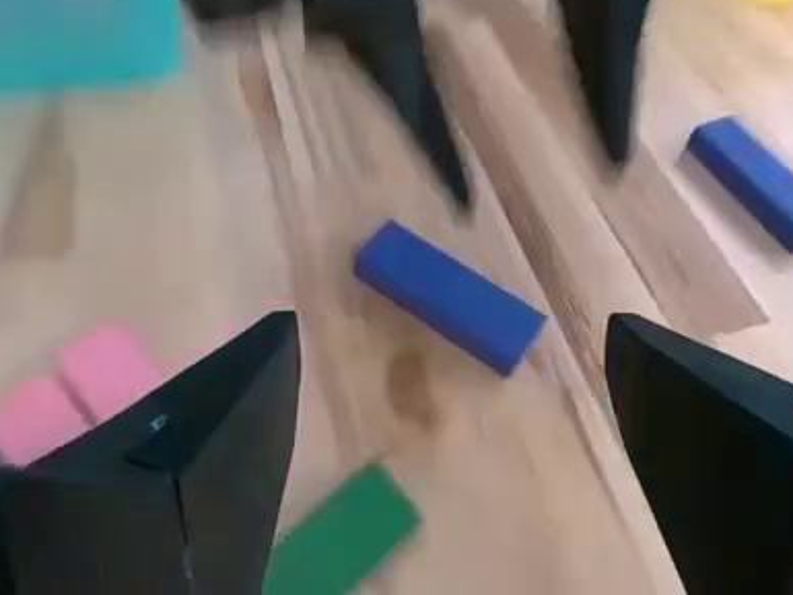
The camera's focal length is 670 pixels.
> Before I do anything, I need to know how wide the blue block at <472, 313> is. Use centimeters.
Approximately 2.6 centimeters
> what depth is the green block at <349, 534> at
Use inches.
Approximately 7.7 inches
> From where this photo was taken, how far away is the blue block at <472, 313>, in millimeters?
Approximately 247 millimeters
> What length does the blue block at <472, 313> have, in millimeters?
Approximately 74 millimeters
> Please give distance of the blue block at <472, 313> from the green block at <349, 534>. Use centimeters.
Approximately 8.8 centimeters
